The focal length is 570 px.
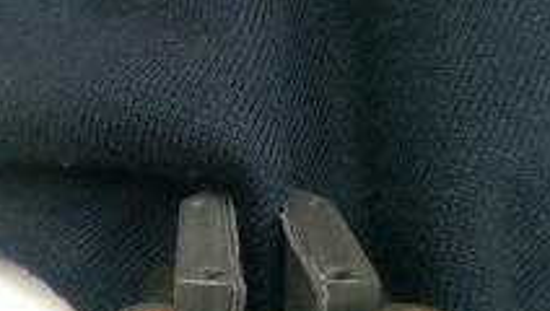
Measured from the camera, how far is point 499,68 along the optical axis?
109mm

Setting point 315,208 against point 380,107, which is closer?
point 315,208

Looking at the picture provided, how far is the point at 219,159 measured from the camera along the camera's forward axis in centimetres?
9.6

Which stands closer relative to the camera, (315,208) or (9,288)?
(315,208)

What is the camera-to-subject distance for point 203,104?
3.79 inches

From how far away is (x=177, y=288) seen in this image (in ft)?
0.242

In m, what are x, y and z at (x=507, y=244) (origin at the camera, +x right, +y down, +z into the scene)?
(0.041, 0.016, 0.106)

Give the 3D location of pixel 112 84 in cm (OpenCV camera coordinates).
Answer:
(-2.8, -1.2, 9.5)

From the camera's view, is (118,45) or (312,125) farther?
(312,125)

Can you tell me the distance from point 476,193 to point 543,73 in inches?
1.01

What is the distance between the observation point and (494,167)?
0.347 ft

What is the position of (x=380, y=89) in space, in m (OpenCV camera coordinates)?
(0.021, -0.013, 0.120)

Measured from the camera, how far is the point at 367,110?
0.406ft

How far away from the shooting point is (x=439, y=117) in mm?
107

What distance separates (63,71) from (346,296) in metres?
0.062

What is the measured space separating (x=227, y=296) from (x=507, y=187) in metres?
0.059

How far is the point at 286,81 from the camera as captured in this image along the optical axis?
0.116 meters

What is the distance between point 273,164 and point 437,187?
0.030m

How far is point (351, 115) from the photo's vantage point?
0.127m

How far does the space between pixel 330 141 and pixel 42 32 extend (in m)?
0.064
